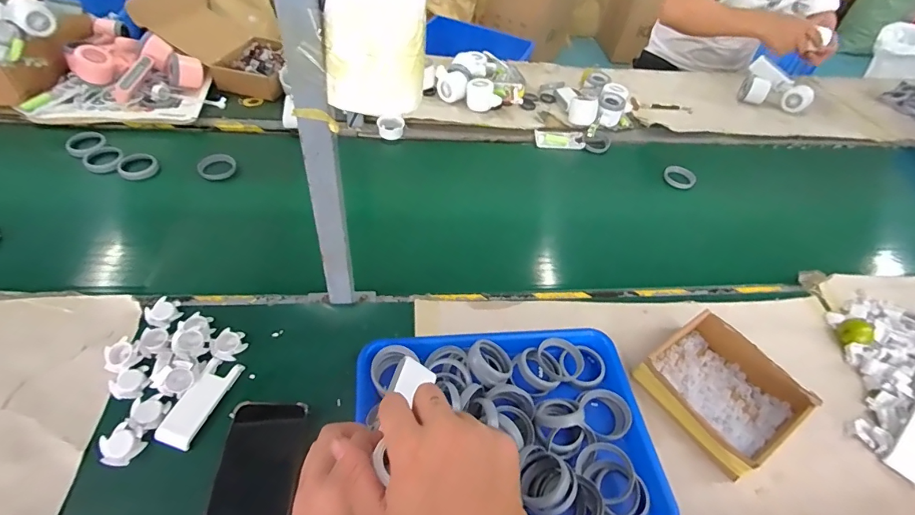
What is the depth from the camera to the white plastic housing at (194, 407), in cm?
50.9
